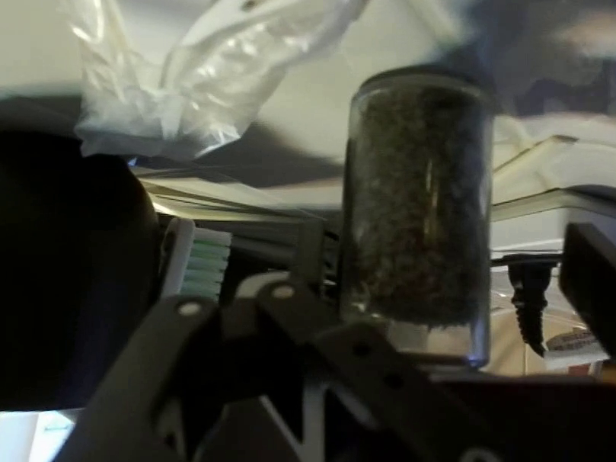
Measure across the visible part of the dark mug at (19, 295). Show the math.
True size: about 10.4 cm
Opposite edges: (10, 411), (34, 132)
Size in pixels = sqrt((34 - 10)^2 + (411 - 132)^2) = 280 px
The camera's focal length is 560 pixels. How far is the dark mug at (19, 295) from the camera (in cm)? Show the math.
Depth = focal length * true size / size in pixels = 560 * 10.4 / 280 = 20.8 cm
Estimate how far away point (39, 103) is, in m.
0.189
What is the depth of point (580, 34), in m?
0.123
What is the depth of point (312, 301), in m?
0.117
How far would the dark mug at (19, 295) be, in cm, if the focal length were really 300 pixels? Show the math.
Depth = focal length * true size / size in pixels = 300 * 10.4 / 280 = 11.1 cm
